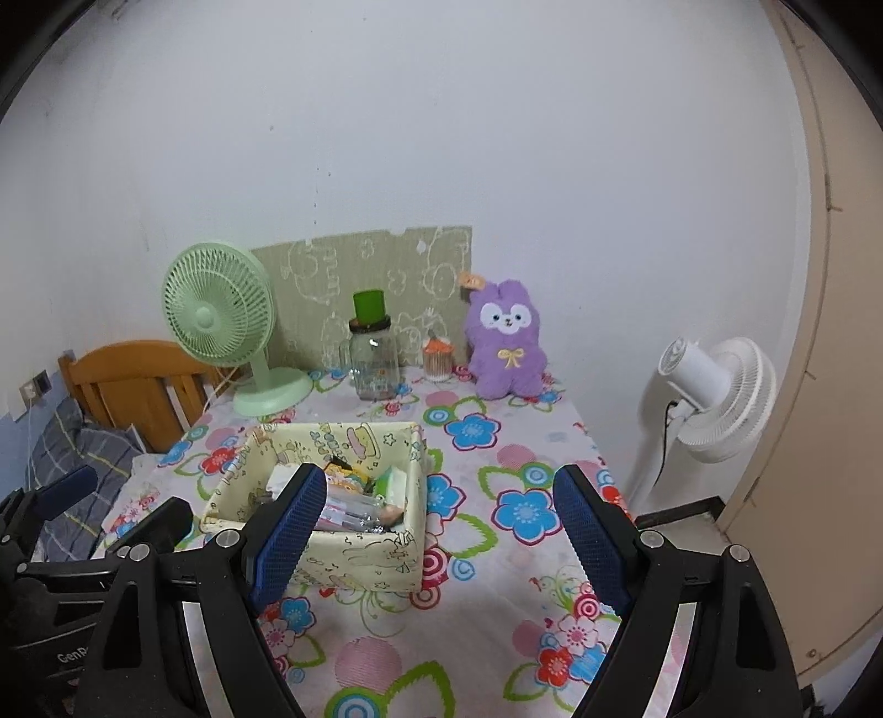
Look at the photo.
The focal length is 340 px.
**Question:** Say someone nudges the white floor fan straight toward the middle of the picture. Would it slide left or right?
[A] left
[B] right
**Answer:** A

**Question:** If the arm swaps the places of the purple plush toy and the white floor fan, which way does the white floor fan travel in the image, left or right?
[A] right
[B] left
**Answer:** B

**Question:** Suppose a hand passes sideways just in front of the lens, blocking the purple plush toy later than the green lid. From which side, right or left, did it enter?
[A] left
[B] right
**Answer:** A

